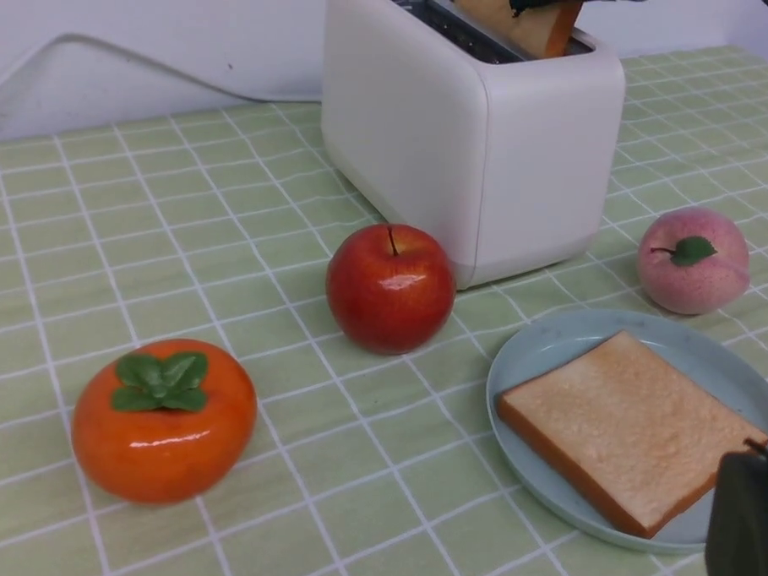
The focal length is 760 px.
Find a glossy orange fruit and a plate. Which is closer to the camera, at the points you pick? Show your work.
Glossy orange fruit: at (164, 419), depth ≈ 34.9 cm
Plate: at (562, 334), depth ≈ 50.8 cm
Compare the depths: 34.9 < 50.8
Answer: glossy orange fruit
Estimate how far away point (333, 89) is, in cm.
59.5
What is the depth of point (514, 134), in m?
0.46
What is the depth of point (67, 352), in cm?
45.0
